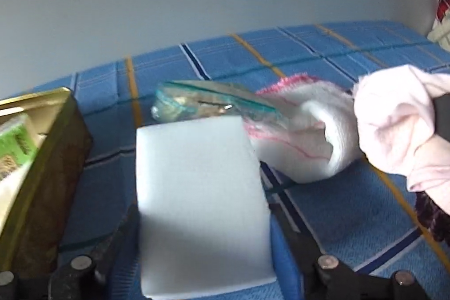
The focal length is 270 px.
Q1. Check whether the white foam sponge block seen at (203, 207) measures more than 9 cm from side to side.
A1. Nope.

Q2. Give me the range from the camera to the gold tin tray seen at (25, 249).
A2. It's roughly 11.8 cm from the lens.

